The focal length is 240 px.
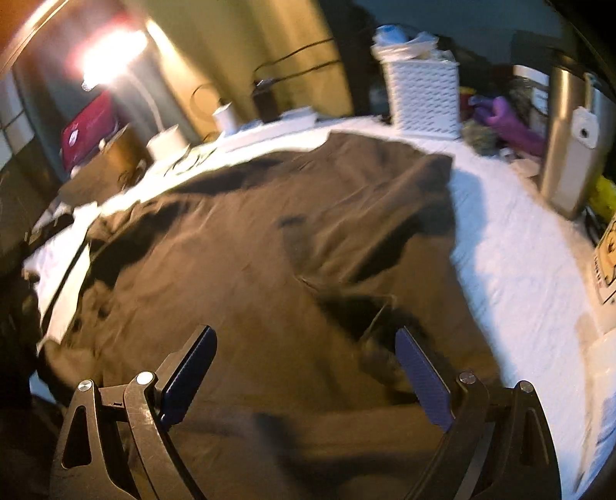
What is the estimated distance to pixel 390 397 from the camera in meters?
0.10

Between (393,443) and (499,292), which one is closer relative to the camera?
(393,443)

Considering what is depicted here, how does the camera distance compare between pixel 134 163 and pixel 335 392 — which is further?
pixel 134 163

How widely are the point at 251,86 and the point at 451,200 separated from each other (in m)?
0.41

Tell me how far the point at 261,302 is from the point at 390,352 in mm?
96

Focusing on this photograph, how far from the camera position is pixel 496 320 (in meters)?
0.12

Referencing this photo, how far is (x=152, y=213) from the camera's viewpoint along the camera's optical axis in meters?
0.26

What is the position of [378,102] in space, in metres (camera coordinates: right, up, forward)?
(0.125, 0.280, 0.335)

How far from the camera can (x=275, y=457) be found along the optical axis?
0.10m

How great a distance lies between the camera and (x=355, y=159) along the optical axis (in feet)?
0.80

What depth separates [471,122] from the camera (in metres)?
0.22

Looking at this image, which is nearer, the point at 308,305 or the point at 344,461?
the point at 344,461

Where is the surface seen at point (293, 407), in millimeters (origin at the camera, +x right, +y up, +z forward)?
(-8, -82, 114)

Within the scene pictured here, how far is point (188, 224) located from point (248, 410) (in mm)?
225

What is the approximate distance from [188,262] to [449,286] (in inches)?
9.03

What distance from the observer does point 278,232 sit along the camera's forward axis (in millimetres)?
211

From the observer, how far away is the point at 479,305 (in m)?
0.13
